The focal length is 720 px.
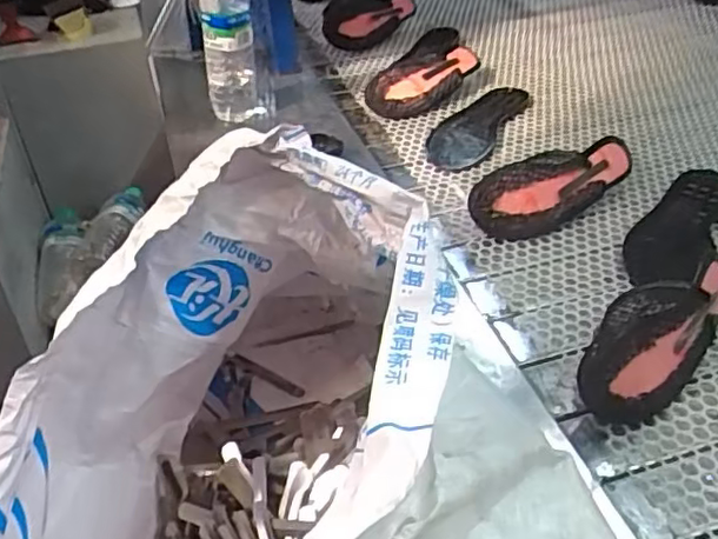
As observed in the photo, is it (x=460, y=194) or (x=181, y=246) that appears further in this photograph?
(x=460, y=194)

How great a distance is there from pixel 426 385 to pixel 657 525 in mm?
297

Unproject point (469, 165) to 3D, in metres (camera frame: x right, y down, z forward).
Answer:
(0.141, -0.134, 0.921)

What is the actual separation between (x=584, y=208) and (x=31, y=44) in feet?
2.422

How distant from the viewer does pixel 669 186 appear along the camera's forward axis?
0.842 metres

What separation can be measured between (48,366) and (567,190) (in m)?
0.572

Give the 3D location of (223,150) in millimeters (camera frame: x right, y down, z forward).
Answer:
(-85, -75, 449)

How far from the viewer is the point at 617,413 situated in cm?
57.7

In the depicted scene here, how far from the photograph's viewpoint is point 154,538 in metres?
0.488

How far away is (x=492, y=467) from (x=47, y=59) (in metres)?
0.824

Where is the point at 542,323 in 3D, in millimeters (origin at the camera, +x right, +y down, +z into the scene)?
(175, 51, 684)

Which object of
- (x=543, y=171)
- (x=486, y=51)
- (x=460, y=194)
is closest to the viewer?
(x=543, y=171)

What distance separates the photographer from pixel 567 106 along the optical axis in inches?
40.50

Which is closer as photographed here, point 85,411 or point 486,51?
point 85,411

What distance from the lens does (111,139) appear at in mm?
1057

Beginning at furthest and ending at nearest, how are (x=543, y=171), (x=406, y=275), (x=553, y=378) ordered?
(x=543, y=171), (x=553, y=378), (x=406, y=275)

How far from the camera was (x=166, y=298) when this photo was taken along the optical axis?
0.473 metres

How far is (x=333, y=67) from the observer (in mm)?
1204

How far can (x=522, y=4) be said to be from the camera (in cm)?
136.6

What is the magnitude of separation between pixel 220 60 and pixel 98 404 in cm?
61.2

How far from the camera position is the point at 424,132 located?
101.4 centimetres

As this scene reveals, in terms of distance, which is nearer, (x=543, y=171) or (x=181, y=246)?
(x=181, y=246)

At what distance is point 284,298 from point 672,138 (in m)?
0.585
